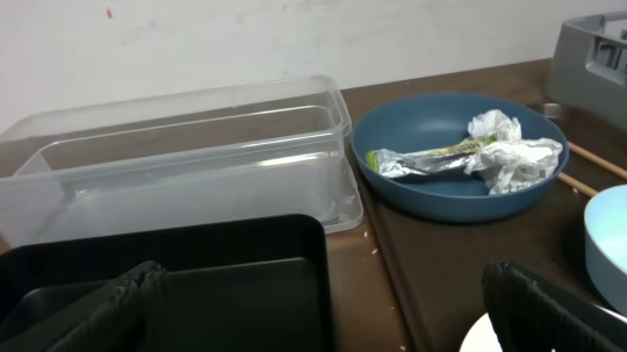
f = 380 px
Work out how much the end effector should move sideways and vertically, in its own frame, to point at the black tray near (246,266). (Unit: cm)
6.4 left; 15.9 down
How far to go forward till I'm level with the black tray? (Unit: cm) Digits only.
17.0
